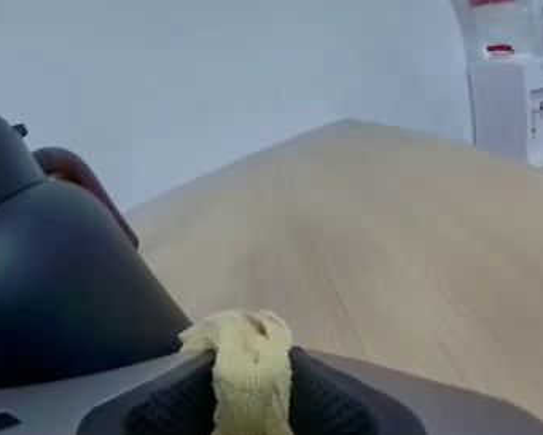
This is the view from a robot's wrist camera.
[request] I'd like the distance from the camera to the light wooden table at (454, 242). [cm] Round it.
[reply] 20
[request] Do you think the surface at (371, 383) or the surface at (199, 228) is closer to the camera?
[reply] surface at (371, 383)
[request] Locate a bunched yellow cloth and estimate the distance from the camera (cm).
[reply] (250, 367), 9 cm
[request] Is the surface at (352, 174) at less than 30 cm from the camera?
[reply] no
